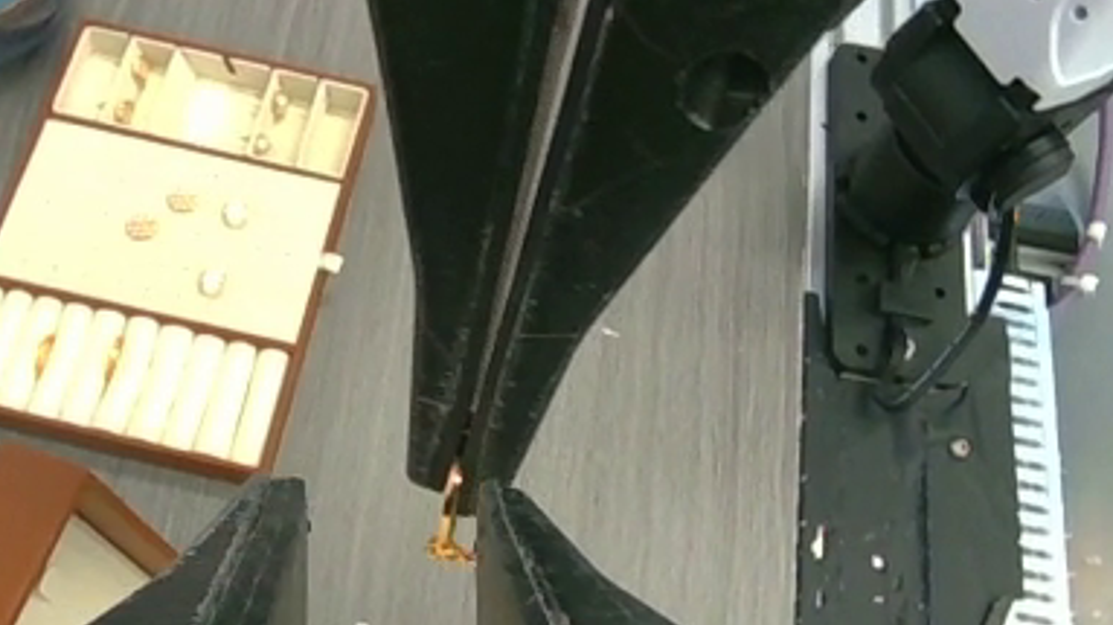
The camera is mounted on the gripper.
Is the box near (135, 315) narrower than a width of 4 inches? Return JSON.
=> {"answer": false}
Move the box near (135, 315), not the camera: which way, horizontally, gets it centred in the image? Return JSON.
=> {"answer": "right"}
